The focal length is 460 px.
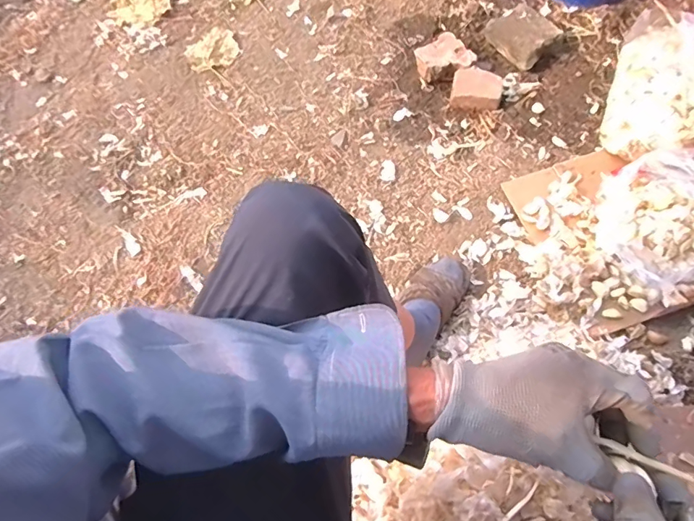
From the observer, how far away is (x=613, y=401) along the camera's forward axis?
0.281 meters

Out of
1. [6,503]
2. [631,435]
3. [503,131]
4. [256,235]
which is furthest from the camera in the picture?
[503,131]

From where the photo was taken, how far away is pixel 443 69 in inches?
44.97

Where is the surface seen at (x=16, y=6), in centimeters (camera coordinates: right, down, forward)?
(-102.7, -78.7, 152.1)

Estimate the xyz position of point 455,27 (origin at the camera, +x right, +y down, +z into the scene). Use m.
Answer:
(0.297, -0.629, 1.256)

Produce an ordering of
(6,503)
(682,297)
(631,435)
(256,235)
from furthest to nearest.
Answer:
(682,297), (256,235), (631,435), (6,503)

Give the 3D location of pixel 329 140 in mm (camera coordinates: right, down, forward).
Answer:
(-39, -278, 1087)

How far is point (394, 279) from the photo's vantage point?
0.913 m

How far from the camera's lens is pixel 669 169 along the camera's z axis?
89.1 cm

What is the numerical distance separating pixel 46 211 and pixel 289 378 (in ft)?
3.414

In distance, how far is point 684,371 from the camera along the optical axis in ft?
2.532

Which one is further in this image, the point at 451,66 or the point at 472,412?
the point at 451,66

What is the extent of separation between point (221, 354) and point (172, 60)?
4.031 feet

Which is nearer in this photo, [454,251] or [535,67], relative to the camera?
[454,251]

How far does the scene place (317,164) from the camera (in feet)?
3.471

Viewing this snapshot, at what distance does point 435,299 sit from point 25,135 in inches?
43.72

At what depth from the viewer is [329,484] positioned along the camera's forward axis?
16.40 inches

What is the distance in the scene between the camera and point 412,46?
48.05 inches

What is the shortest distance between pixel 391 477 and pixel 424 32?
3.642ft

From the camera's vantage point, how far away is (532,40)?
44.26 inches

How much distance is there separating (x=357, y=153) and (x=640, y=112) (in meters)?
0.601

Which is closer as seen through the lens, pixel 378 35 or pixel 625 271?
pixel 625 271

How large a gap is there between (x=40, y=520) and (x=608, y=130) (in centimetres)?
113.2
